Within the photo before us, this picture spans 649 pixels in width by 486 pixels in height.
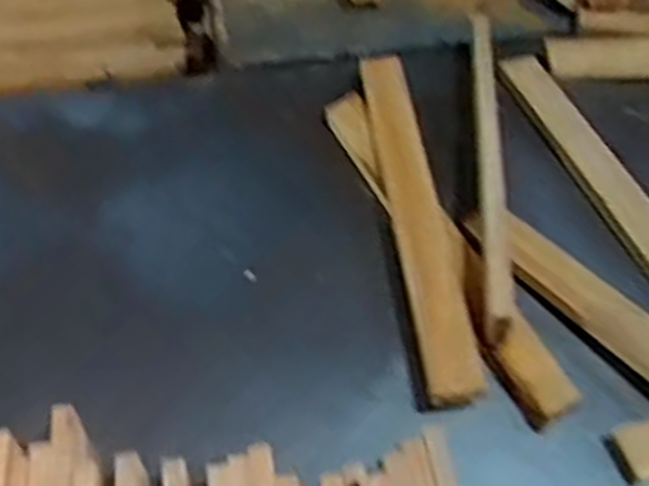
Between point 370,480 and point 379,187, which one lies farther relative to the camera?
point 379,187

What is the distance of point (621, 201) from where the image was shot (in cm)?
97.2

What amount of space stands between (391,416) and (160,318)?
266 millimetres

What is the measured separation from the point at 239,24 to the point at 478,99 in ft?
1.337

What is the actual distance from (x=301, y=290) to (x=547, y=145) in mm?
385

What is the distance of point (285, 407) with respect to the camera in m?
0.817

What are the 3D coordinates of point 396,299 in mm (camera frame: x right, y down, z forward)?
(77, 61, 905)

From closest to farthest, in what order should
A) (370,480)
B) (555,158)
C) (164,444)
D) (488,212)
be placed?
(370,480), (164,444), (488,212), (555,158)

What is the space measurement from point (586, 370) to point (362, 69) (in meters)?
0.510

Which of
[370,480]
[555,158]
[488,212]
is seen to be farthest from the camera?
[555,158]

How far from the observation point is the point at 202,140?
3.548ft

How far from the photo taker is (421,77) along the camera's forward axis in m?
1.117

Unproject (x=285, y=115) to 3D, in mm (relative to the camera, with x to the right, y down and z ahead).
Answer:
(-51, -167, 1101)

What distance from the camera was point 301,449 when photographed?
786 mm

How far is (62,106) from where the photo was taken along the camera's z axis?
1113mm

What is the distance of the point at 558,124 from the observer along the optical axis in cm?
107.9

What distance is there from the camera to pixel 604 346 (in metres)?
0.854

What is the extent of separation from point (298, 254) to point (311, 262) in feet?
0.070

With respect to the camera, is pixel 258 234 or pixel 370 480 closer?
pixel 370 480

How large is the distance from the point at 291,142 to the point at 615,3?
1.836 feet

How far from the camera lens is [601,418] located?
80.9 centimetres

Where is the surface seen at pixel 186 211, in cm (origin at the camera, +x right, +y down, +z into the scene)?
(-16.6, -3.8, 101.0)
